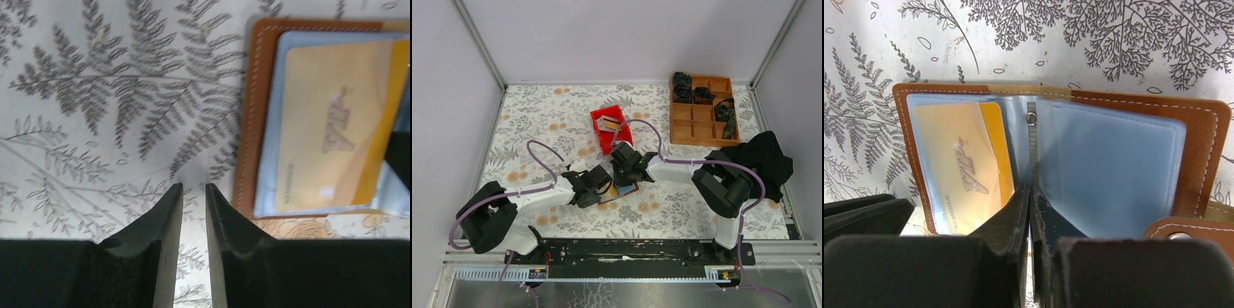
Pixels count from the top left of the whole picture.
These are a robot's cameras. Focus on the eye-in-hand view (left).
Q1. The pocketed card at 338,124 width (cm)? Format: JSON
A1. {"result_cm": 5.3}

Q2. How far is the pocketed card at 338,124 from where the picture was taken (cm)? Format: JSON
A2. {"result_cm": 13.2}

